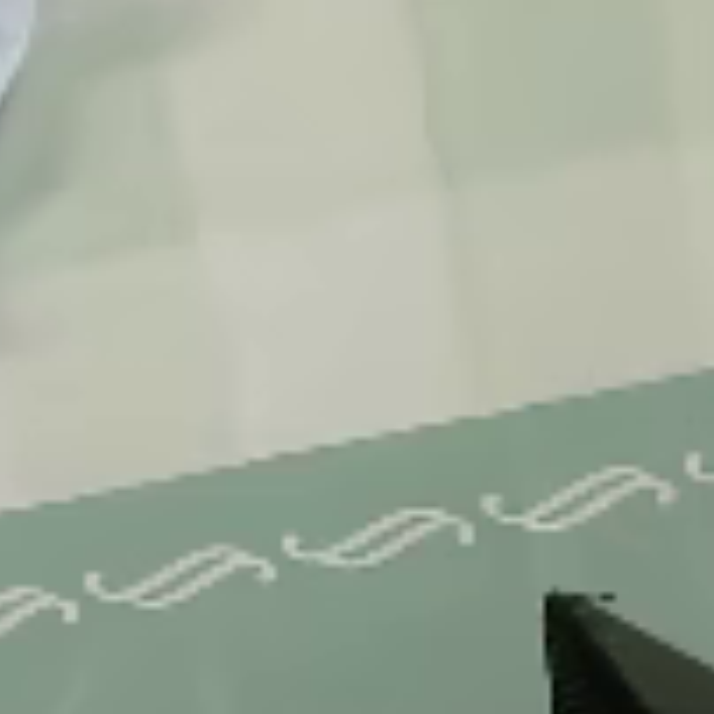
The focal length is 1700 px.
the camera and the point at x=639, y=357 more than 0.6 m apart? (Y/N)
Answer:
N.
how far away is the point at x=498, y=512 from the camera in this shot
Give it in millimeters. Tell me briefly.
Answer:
The distance between the lens and the point at x=498, y=512 is 290 mm.
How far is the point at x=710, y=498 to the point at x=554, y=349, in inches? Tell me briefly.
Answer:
Measured point to point, the point at x=710, y=498 and the point at x=554, y=349 are 1.5 in apart.
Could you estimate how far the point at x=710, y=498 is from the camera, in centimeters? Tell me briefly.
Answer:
From the lens, the point at x=710, y=498 is about 29.1 cm away.
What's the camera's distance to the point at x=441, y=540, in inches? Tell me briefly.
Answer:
Along the camera's viewing axis, the point at x=441, y=540 is 11.5 in out.
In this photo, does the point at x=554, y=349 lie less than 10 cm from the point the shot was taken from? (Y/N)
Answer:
N.
